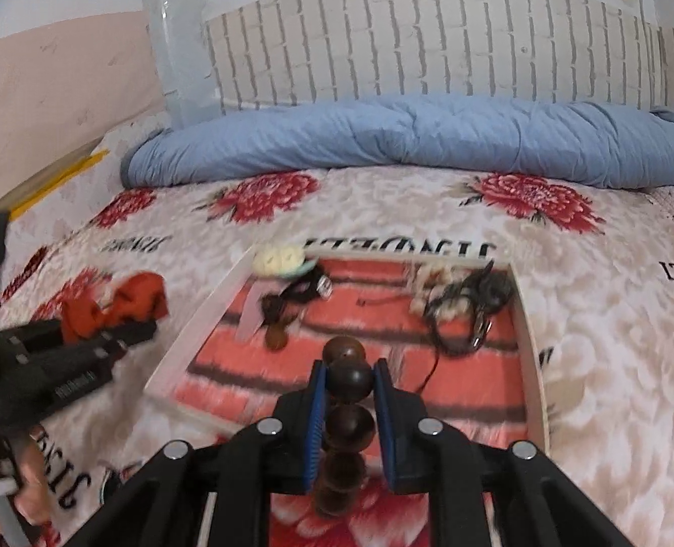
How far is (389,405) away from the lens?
8.8 cm

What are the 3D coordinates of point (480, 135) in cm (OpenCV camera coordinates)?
(31.6, -31.3, 59.6)

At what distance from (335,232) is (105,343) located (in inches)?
14.52

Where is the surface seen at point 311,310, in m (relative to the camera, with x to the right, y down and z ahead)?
(-0.028, 0.040, 0.339)

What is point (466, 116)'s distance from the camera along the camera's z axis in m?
0.63

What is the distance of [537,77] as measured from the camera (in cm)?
75.0

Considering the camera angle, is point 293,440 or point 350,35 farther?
point 350,35

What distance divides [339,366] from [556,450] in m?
0.21

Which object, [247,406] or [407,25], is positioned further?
[407,25]

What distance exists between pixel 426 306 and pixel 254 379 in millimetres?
176

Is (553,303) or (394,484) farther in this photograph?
(553,303)

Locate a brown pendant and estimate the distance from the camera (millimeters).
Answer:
[275,339], 300 millimeters

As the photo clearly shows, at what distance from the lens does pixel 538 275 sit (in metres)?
0.33

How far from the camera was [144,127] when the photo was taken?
0.98 m

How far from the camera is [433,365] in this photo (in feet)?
0.85

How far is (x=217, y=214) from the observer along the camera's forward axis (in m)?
0.62

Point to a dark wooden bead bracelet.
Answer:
(347, 379)

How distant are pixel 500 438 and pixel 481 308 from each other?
128 mm

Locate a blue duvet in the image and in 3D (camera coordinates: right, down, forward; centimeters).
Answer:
(424, 135), at (19.3, -31.2, 63.5)

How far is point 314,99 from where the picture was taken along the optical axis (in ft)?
3.41
